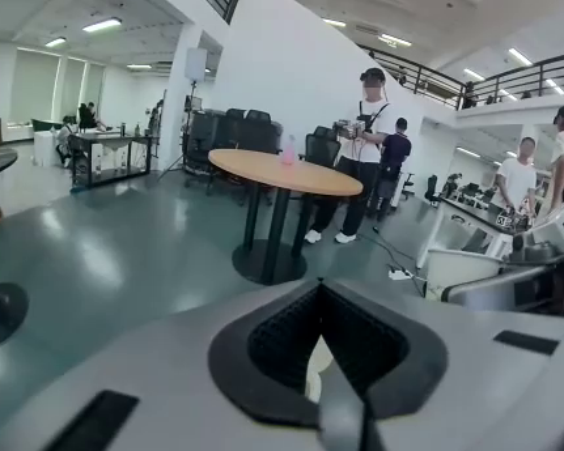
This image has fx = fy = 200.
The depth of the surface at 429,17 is 2.792 metres.
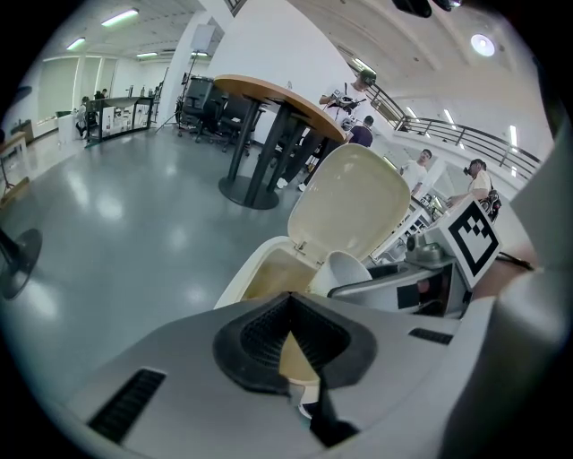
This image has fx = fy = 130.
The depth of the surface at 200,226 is 0.693 metres.
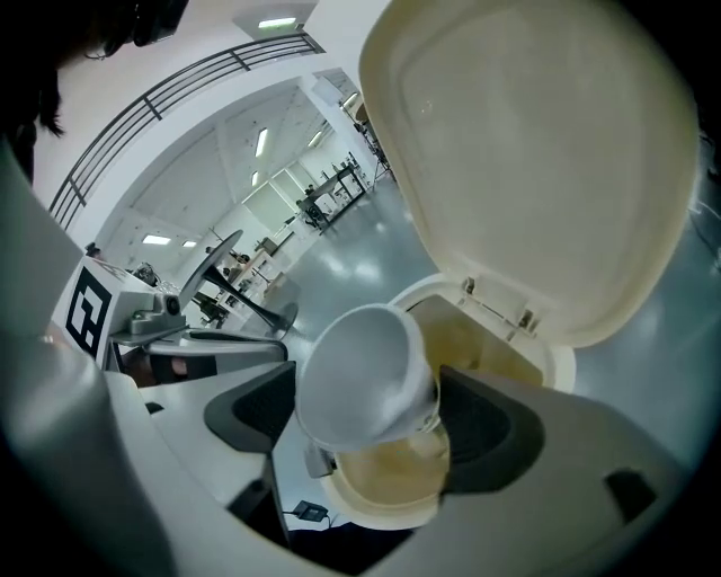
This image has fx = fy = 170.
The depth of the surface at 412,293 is 0.227 metres.
